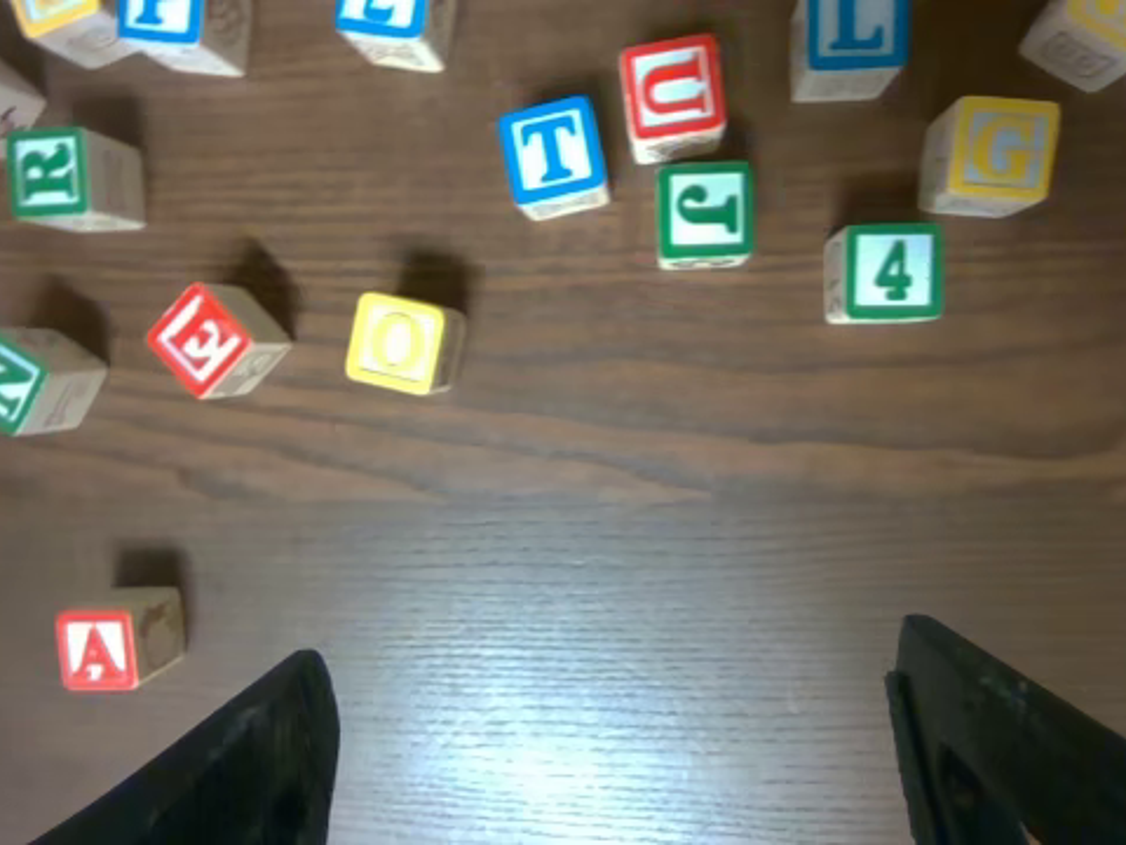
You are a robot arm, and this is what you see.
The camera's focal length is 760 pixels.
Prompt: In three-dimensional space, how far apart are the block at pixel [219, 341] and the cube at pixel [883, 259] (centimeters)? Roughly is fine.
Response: 22

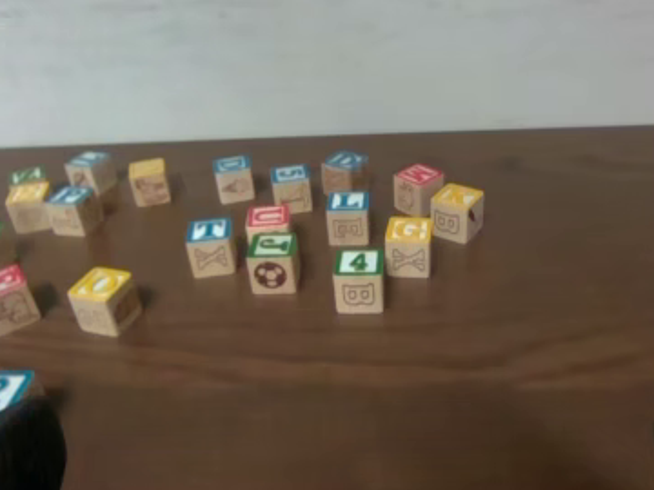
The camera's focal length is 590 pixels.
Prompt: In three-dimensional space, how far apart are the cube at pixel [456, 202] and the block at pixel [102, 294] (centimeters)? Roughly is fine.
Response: 25

